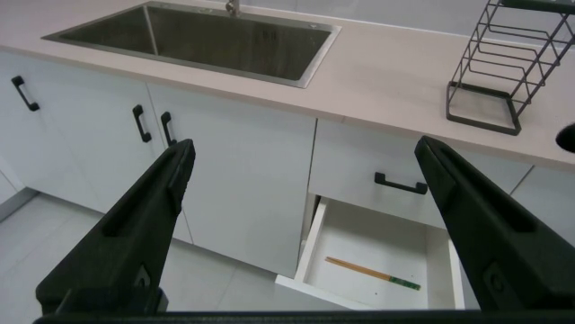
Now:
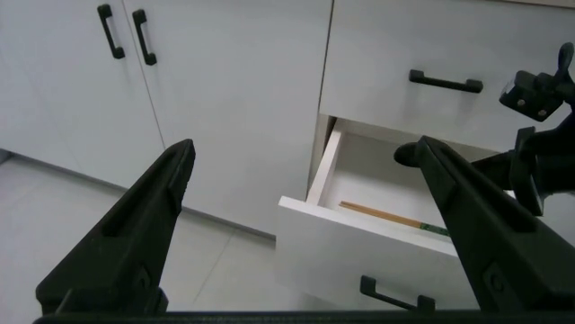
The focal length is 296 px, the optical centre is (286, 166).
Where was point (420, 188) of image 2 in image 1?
[391, 242]
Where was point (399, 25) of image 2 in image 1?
[366, 145]
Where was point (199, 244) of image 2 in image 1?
[208, 277]
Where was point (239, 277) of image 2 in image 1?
[242, 307]
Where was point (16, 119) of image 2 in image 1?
[51, 170]
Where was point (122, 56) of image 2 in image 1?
[149, 139]
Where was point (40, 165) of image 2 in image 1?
[66, 201]
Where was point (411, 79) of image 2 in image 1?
[376, 181]
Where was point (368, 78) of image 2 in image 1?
[345, 175]
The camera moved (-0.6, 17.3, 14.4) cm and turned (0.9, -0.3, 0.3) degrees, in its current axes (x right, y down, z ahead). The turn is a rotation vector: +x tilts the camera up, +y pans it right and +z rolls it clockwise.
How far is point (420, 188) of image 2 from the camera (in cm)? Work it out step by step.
In image 1: (391, 242)
Lens distortion: small
With the camera's turn undone = (391, 242) rotated by (-0.9, 0.3, -0.3) degrees = (394, 247)
Parallax in y = 247 - 188 = 59 px
Pixels from centre = 247 - 166 = 81 px
Depth = (focal length * move down - pixels from centre * move ahead) / parallax = (296 * 17.3 - 81 * 14.4) / 59 = (5120.8 - 1166.4) / 59 = 3954.4 / 59 = 67.0 cm
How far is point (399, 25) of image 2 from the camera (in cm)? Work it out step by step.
In image 1: (366, 145)
Lens distortion: small
With the camera's turn undone = (366, 145) rotated by (-0.9, 0.3, -0.3) degrees = (367, 149)
Parallax in y = 149 - 25 = 124 px
Pixels from centre = 149 - 166 = -17 px
Depth = (focal length * move down - pixels from centre * move ahead) / parallax = (296 * 17.3 - (-17) * 14.4) / 124 = (5120.8 - (-244.8)) / 124 = 5365.6 / 124 = 43.3 cm
